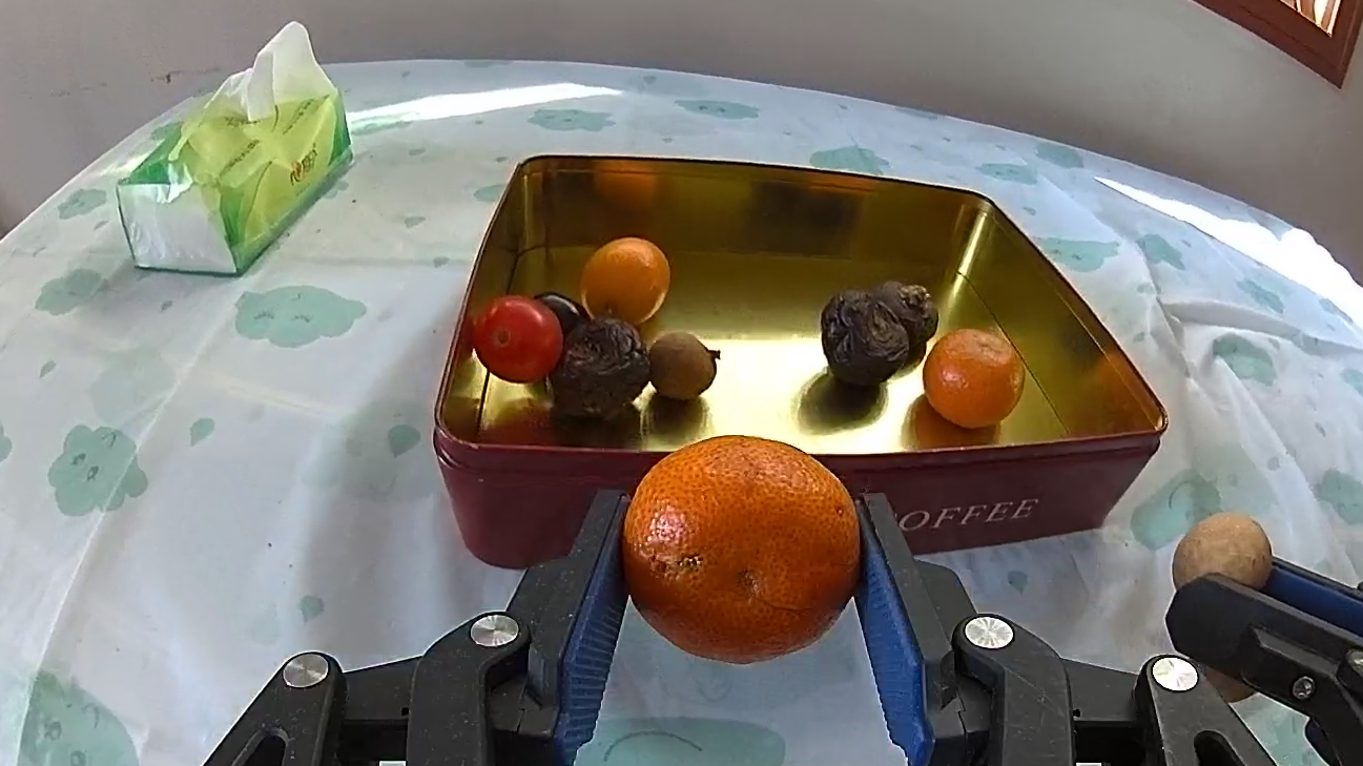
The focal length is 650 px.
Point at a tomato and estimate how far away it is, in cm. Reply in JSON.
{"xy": [516, 332], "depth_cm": 20.0}
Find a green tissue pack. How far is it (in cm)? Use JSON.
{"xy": [219, 189], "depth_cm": 22.9}
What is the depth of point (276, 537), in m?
0.158
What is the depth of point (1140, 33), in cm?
60.4
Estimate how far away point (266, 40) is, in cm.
60.6
